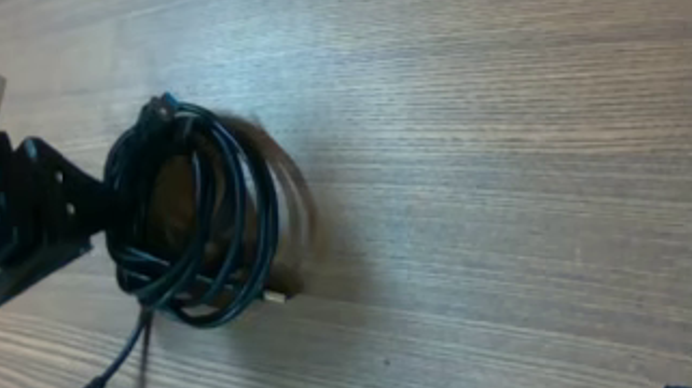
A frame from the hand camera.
Q1. I'm trying to tell which is farther from the camera, the surface at x=212, y=320 or the surface at x=503, y=305.
A1. The more distant is the surface at x=212, y=320.

Q2. What's the distance from my viewpoint to the surface at x=149, y=307?
A2. The camera is 0.427m from the surface at x=149, y=307.

Q3. Tell me how far into the scene the surface at x=488, y=145 sits, measured from the camera.
A3. Its depth is about 0.348m.

Q4. Please estimate how far the surface at x=130, y=61 lies from the surface at x=488, y=145.
A4. Straight line: 0.271m.

Q5. Which is the closer of the two, the surface at x=130, y=61 or the surface at x=561, y=358?
A5. Pretty sure it's the surface at x=561, y=358.

Q6. Distance from the surface at x=503, y=305 to the surface at x=561, y=358?
A6. The distance is about 0.035m.

